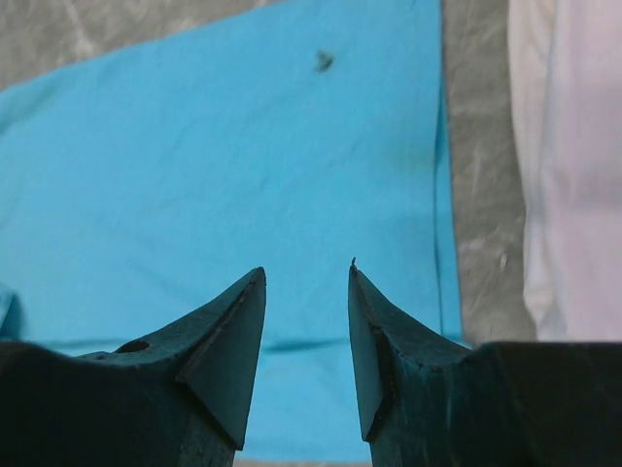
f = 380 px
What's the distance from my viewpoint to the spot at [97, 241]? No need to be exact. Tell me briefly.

About 295 mm.

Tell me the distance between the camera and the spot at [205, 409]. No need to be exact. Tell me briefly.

Estimated at 75 mm.

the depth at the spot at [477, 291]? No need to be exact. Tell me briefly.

That's 245 mm.

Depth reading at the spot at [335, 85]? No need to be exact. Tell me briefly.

Close to 230 mm.

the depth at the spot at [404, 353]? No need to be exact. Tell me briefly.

Roughly 70 mm from the viewpoint.

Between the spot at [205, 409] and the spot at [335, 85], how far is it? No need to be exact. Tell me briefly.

My estimate is 201 mm.

